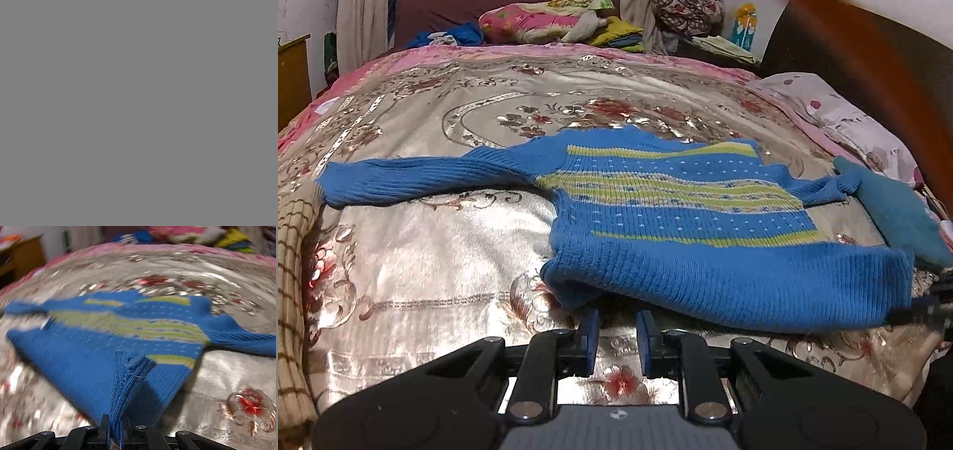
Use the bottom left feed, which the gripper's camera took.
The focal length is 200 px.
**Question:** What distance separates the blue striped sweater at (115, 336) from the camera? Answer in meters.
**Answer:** Somewhere near 0.360 m.

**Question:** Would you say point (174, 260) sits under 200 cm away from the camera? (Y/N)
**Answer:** Y

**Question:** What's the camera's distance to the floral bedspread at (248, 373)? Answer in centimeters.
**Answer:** Around 27.6 cm.

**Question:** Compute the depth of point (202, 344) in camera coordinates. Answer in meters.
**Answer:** Approximately 0.316 m.

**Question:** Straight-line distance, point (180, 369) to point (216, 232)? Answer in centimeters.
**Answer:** It comes to 173.5 cm.

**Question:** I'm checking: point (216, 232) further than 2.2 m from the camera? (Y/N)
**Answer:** N

